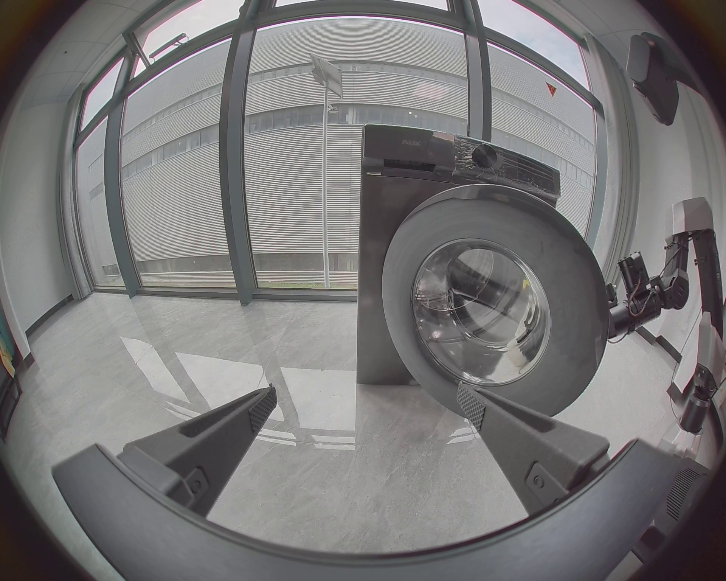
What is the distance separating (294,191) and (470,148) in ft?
3.32

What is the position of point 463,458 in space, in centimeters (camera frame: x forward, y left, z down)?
(44.7, -30.8, 51.9)

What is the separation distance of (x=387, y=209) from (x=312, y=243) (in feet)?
2.89

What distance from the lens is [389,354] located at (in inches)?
25.06

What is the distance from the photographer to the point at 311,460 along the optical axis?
455mm

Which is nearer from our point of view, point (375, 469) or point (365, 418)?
point (375, 469)

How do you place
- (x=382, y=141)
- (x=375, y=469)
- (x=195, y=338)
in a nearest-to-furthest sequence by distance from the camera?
1. (x=382, y=141)
2. (x=375, y=469)
3. (x=195, y=338)

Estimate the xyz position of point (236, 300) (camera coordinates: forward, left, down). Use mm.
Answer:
(1294, 918, 81)

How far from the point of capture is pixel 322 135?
0.94 m

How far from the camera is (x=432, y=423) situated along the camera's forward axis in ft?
1.87

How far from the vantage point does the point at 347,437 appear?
1.744 ft

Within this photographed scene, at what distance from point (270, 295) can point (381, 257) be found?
1.07m

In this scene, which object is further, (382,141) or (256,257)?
(256,257)

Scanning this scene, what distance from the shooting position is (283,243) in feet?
4.02

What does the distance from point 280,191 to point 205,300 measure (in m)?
0.99

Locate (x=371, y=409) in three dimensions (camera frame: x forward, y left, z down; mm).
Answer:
(630, -32, 423)

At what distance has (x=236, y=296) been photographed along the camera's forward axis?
1301 mm

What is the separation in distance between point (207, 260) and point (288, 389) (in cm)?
118.4

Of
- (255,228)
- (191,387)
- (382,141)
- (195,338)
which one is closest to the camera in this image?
(382,141)

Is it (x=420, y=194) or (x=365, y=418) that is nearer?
(x=420, y=194)

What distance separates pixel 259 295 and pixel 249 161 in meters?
0.90

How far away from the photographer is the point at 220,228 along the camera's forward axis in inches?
44.69

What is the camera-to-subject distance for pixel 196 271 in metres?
1.26
